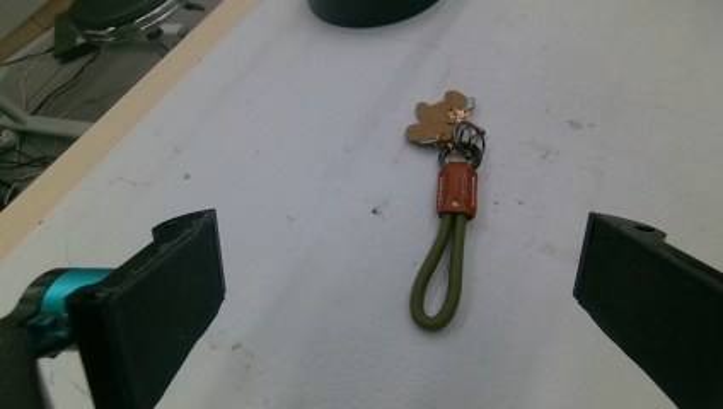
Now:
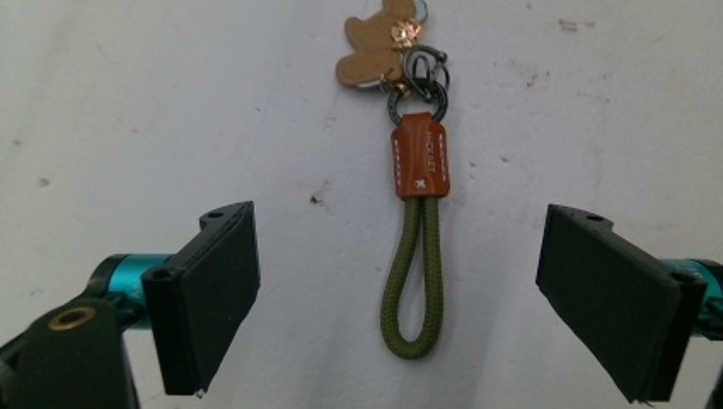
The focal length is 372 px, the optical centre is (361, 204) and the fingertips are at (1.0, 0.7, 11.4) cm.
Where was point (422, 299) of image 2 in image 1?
[445, 288]
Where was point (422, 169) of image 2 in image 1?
[457, 195]
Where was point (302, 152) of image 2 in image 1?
[372, 180]
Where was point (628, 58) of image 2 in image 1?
[618, 149]
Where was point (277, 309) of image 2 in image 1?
[331, 282]
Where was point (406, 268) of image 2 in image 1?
[436, 261]
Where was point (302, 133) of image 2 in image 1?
[374, 168]
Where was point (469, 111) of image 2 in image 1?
[497, 169]
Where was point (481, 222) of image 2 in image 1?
[498, 242]
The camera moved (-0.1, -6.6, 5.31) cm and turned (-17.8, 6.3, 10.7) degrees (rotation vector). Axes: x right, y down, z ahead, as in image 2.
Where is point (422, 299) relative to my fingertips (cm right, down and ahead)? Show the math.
Match in image 1: (445, 288)
Lens distortion: small
With the camera's turn undone = (445, 288) rotated by (17.8, -6.3, -10.7) degrees = (405, 158)
Shift in y = 158 − 299 = -141 px
Pixels from centre = 158 − 204 = -46 px
Depth = (focal length × move down − pixels from centre × move ahead) ÷ shift = (372 × (-6.6) − (-46) × 5.31) ÷ (-141) = (-2455.2 − (-244.26)) ÷ (-141) = -2210.94 ÷ (-141) = 15.7 cm
Right of the camera = (x − centre x) × depth ÷ focal length = (422 − 361) × 15.7 ÷ 372 = 2.6 cm
Down from the camera = (y − centre y) × depth ÷ focal length = (299 − 204) × 15.7 ÷ 372 = 4.0 cm
Offset = (right, down, depth) − fingertips = (2.6, 4.0, 15.7) − (1.0, 0.7, 11.4) = (1.6, 3.3, 4.3) cm
Between the fingers? no
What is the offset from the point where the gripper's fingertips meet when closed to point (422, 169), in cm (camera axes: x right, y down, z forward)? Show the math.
Match in image 1: (457, 195)
Lens distortion: small
With the camera's turn undone = (457, 195) rotated by (17.8, -6.3, -10.7) degrees = (404, 62)
Shift in y = 62 − 169 = -107 px
Pixels from centre = 62 − 204 = -142 px
Depth = (focal length × move down − pixels from centre × move ahead) ÷ shift = (372 × (-6.6) − (-142) × 5.31) ÷ (-107) = (-2455.2 − (-754.02)) ÷ (-107) = -1701.18 ÷ (-107) = 15.9 cm
Right of the camera = (x − centre x) × depth ÷ focal length = (422 − 361) × 15.9 ÷ 372 = 2.6 cm
Down from the camera = (y − centre y) × depth ÷ focal length = (169 − 204) × 15.9 ÷ 372 = -1.5 cm
Offset = (right, down, depth) − fingertips = (2.6, -1.5, 15.9) − (1.0, 0.7, 11.4) = (1.6, -2.2, 4.5) cm
Between the fingers? no
